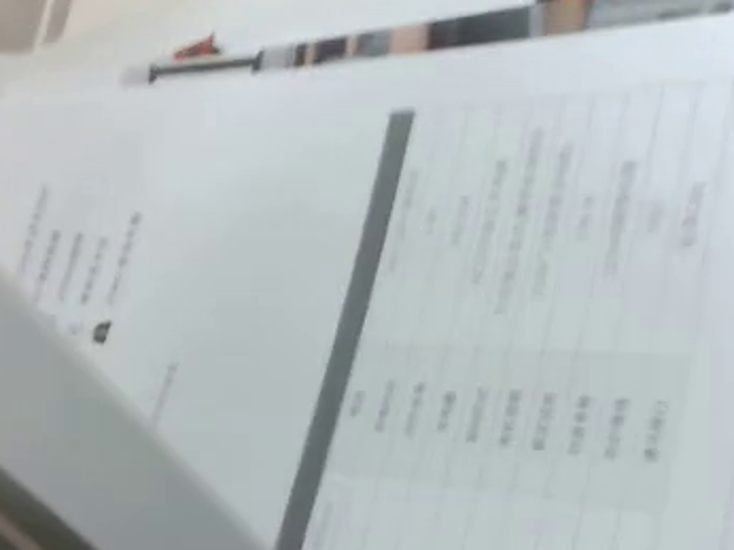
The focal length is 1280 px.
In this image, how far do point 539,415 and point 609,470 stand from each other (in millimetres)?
20

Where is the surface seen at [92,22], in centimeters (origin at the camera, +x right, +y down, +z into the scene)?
(-8.2, -7.5, 39.6)

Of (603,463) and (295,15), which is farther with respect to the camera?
(295,15)

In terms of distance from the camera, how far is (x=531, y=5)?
30.1cm

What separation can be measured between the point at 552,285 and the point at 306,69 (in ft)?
0.338

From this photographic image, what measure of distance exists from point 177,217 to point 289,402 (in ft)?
0.237

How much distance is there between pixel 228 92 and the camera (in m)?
0.352

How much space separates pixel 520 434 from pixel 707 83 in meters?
0.081

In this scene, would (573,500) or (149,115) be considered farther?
(149,115)

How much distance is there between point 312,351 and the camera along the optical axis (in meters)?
0.301

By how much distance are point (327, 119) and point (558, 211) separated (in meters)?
0.076

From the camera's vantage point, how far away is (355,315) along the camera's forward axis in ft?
0.977

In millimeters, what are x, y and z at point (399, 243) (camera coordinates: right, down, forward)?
(8, -7, 299)

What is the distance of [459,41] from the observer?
311 mm

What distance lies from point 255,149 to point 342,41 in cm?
3.5

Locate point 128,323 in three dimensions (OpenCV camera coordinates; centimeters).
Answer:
(-6.3, 1.3, 34.1)

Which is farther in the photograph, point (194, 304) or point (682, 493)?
point (194, 304)

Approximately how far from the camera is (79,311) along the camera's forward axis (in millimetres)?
354

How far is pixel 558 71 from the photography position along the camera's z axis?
0.953 ft

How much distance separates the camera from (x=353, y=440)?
0.929 feet

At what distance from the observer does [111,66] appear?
38.3 centimetres
